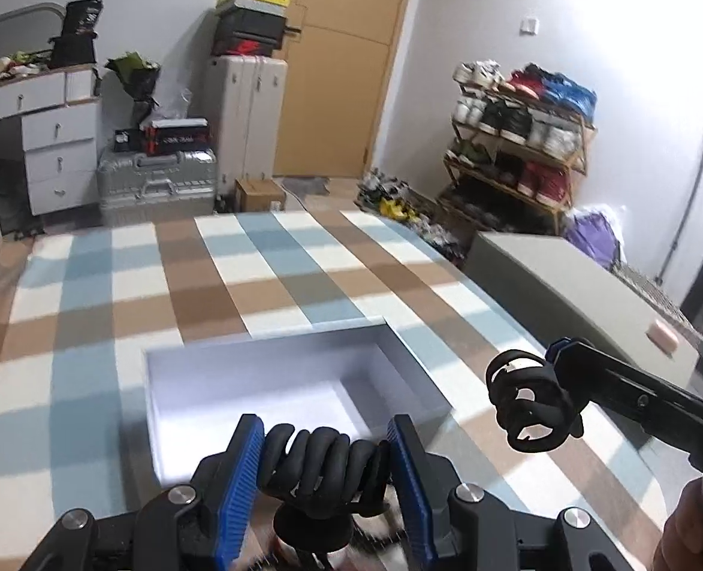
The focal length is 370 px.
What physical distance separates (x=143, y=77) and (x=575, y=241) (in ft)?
6.531

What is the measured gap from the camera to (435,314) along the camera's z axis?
44.0 cm

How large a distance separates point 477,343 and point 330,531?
1.078 ft

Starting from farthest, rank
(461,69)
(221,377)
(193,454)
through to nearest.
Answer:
(461,69), (221,377), (193,454)

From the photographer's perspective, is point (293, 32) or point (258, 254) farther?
point (293, 32)

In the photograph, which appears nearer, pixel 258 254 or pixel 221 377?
pixel 221 377

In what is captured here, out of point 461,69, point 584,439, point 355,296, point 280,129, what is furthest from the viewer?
point 280,129

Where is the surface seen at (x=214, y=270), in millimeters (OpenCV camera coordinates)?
(-162, -20, 418)

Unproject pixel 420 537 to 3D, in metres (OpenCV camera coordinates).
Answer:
(0.016, 0.054, 0.066)

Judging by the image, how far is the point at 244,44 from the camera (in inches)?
54.51

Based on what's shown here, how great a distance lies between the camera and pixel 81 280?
34.6 cm

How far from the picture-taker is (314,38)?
6.135 feet

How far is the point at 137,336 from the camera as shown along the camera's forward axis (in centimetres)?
29.7

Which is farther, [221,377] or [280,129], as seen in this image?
[280,129]

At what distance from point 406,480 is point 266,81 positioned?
169.5 cm

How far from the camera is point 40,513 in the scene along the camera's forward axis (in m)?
0.136

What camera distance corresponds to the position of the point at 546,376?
130 mm

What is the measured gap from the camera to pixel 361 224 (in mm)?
629

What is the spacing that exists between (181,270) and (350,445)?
36.2 cm

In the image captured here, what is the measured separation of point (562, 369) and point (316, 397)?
0.672 ft

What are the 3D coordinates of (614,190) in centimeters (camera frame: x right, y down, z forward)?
(111.6, -44.3, 124.2)

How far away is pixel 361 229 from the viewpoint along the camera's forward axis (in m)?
0.612

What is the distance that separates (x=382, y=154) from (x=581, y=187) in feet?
4.931
